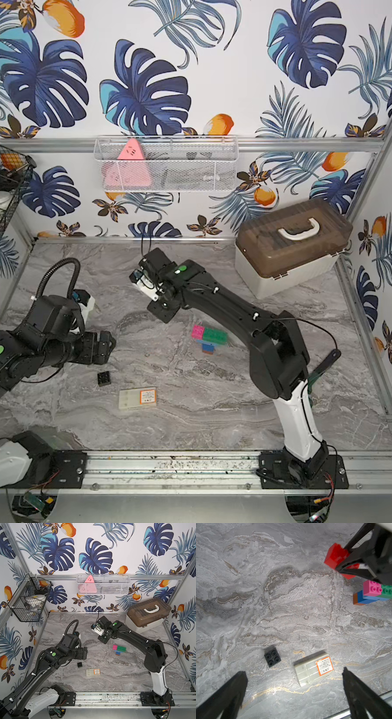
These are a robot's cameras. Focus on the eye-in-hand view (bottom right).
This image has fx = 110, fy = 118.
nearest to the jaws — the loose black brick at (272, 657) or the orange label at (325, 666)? The loose black brick.
